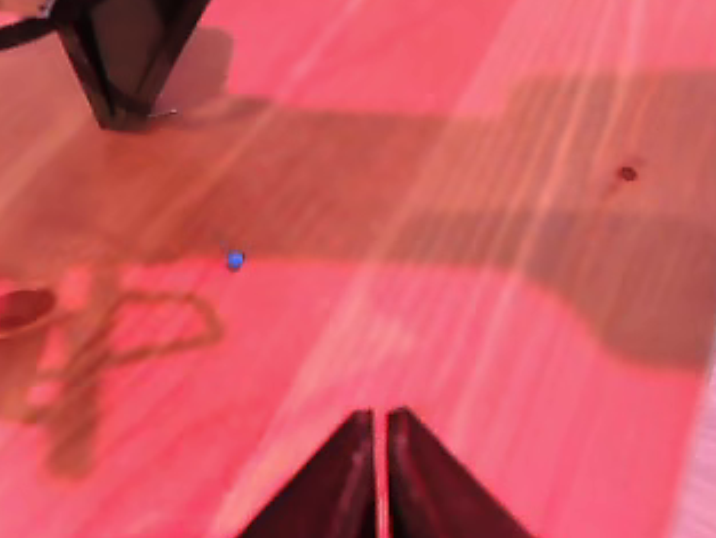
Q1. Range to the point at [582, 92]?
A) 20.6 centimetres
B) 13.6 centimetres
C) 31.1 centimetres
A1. C

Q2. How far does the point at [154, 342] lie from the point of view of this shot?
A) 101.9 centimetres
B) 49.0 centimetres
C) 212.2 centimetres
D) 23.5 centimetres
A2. D

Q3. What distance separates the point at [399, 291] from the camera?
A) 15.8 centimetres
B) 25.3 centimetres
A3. B

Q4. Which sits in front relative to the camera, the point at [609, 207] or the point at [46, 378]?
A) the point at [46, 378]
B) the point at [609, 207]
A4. A

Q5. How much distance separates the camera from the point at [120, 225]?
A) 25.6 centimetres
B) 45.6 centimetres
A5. A

